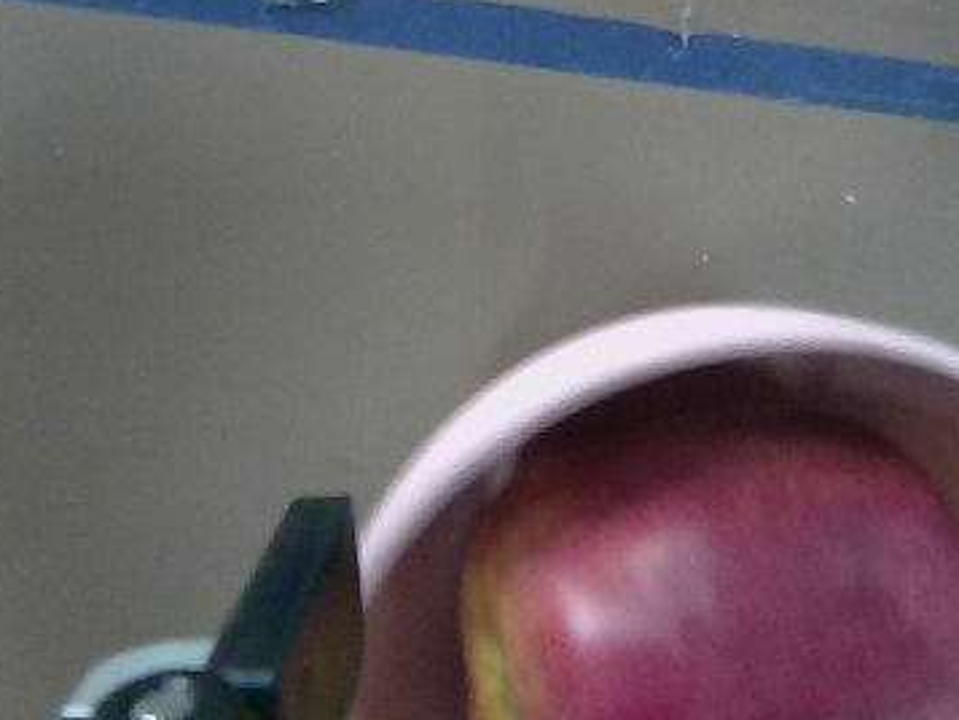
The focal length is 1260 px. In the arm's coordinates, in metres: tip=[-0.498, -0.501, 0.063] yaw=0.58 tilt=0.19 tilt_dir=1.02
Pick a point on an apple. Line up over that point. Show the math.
Apple: at (734, 651)
Where the gripper would land: (686, 533)
Gap right in the image: about 0.005 m
Gap up in the image: about -0.013 m
Image right, in the arm's axes = (cos(yaw), sin(yaw)) = (cos(0.58), sin(0.58)) = (0.836, 0.548)
Image up, in the arm's axes = (-sin(yaw), cos(yaw)) = (-0.548, 0.836)
Move = gap right * image right + gap up * image up = 0.005 * (0.836, 0.548) + (-0.013) * (-0.548, 0.836) = (0.011, -0.008) m
Goal = tip + move = (-0.498, -0.501) + (0.011, -0.008) = (-0.487, -0.509) m
Length of the move = sqrt(0.011^2 + (-0.008)^2) = 0.014 m
Already lined up (within 0.02 m)? 0.014 < 0.02, so yes
